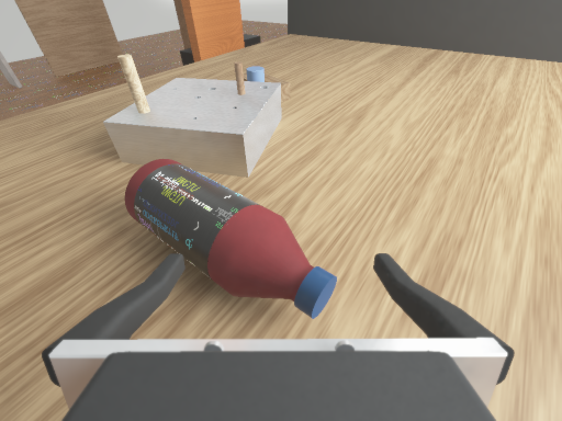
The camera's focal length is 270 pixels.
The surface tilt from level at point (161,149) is 90 deg.
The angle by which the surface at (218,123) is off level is 0 deg.
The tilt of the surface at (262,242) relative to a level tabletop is 31 deg.
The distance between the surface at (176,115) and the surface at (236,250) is 23.8 cm.
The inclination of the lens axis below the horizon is 42 deg.
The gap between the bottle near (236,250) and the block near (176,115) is 5.4 cm.
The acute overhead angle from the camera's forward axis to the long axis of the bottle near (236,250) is 50 deg.
